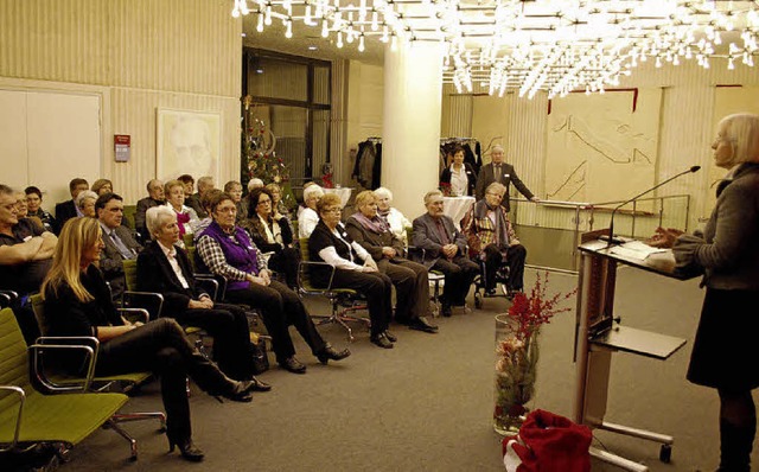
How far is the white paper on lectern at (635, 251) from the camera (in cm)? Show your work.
Opposite edges: (609, 249), (668, 249)
True span ≈ 29.1 cm
Span in pixels = 668 − 609 = 59 px
Focal length ≈ 730 px
Distance from the camera = focal length × true span / span in pixels = 730 × 29.1 / 59 = 360.1 cm
